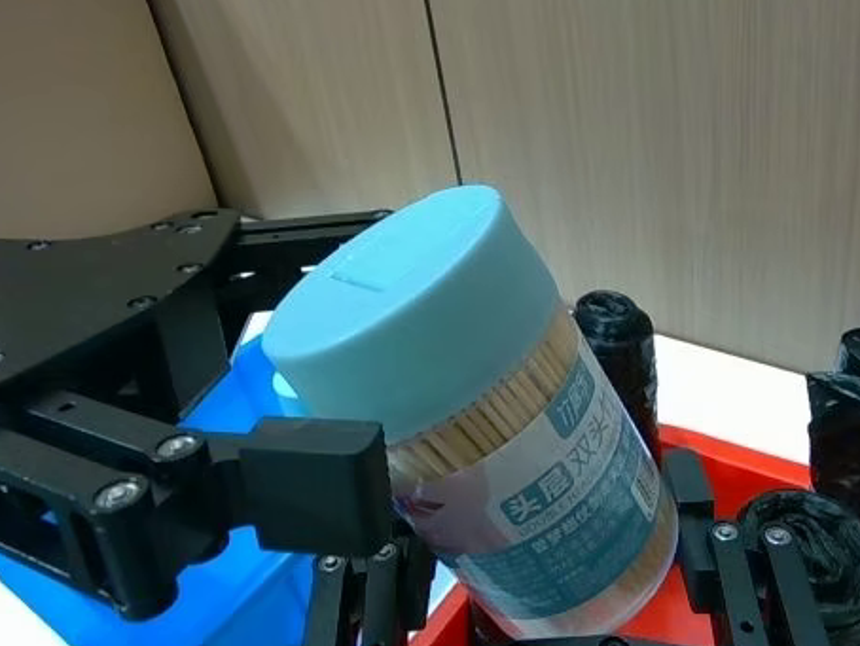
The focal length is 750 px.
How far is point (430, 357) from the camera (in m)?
0.105
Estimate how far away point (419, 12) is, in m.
0.587
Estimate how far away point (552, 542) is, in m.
0.121
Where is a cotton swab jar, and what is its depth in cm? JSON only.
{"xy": [432, 330], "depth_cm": 10.4}
